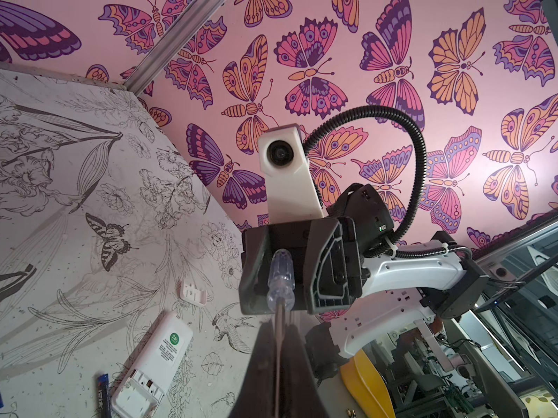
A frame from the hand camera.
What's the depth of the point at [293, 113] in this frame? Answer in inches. 26.4
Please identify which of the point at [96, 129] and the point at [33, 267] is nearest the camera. point at [33, 267]
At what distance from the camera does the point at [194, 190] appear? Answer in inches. 25.4
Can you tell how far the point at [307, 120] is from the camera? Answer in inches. 26.5
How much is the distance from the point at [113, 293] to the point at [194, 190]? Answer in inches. 14.0
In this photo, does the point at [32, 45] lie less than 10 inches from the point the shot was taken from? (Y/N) N
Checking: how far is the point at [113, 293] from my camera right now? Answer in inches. 12.9
